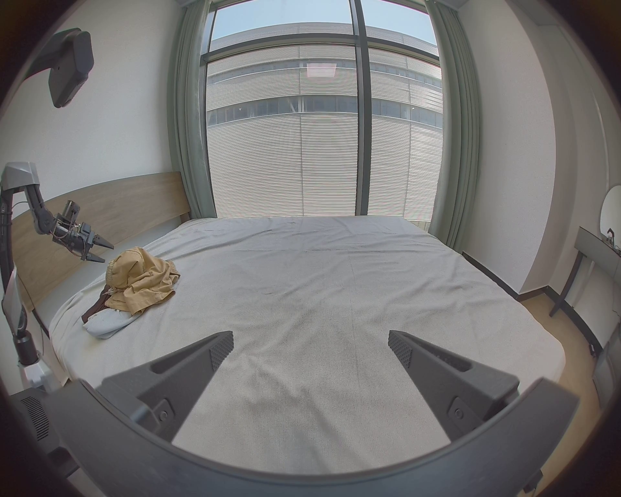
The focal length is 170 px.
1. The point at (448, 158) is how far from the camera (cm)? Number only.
105.6
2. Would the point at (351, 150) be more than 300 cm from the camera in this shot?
no
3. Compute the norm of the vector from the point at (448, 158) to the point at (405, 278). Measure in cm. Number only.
131.1
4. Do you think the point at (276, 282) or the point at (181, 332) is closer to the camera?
point at (181, 332)
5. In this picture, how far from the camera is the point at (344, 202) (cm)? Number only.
150.1
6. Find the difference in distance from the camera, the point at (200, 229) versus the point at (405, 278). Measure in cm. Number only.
57.9
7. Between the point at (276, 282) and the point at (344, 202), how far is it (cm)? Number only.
117.7
